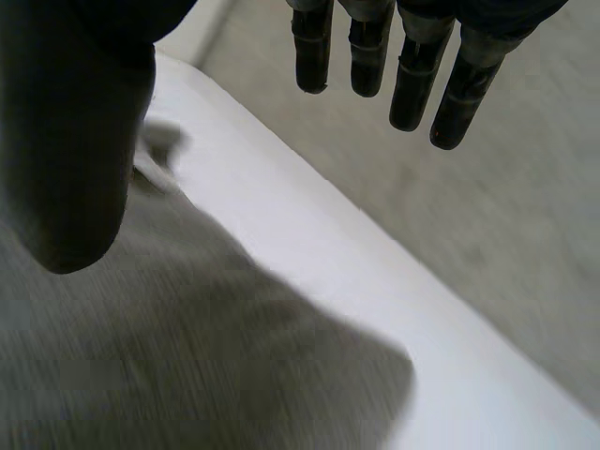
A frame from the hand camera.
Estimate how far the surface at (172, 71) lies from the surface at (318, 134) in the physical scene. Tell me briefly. The distance separating the surface at (318, 134) and the surface at (172, 71) is roughly 324mm.
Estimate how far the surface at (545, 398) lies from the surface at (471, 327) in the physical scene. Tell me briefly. The distance separating the surface at (471, 327) and the surface at (545, 398) is roughly 120mm.
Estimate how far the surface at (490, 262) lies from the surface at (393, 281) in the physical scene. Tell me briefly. The distance separating the surface at (393, 281) and the surface at (490, 262) is roughly 210mm.
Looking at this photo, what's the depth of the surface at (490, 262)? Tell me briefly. The z-distance from the camera to the surface at (490, 262) is 604mm.
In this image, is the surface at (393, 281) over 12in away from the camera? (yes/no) Yes.
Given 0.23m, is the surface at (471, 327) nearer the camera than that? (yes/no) No.
